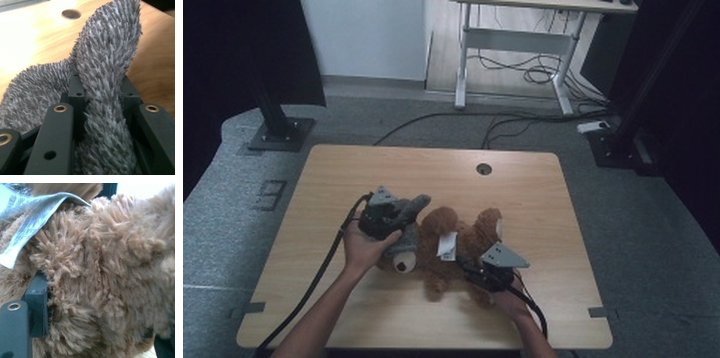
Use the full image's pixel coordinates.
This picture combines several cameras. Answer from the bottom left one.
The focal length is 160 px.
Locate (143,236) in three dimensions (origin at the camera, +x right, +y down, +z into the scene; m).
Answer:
(0.024, -0.014, 0.069)

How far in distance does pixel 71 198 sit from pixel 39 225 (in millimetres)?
25

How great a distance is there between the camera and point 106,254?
76mm

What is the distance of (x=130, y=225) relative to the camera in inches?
2.94

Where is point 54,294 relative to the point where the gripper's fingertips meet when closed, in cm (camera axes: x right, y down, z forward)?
(-1.4, 0.6, -3.4)

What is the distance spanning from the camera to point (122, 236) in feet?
0.243

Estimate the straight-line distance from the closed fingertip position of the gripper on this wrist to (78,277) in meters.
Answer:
0.033

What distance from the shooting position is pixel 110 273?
0.075m

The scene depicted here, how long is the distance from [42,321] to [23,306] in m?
0.013

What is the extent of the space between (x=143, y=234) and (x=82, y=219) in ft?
0.110

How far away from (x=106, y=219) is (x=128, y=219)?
0.010 m

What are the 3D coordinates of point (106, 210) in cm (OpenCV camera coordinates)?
(1.0, -3.1, 8.2)

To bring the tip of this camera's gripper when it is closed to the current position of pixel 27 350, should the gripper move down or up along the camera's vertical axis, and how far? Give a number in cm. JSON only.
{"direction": "down", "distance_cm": 1.9}

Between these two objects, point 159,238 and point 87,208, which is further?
point 87,208

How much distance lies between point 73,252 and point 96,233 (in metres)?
0.015

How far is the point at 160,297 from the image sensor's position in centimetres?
6.8

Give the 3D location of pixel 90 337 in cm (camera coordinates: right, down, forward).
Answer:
(0.1, 3.4, 8.0)

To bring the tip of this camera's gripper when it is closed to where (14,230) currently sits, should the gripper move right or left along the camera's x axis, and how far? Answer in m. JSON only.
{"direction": "left", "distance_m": 0.042}

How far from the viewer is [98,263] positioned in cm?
7.7

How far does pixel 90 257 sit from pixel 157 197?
0.040 metres

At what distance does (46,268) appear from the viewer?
3.26 inches

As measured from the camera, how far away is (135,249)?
0.226 feet

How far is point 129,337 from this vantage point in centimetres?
7.8
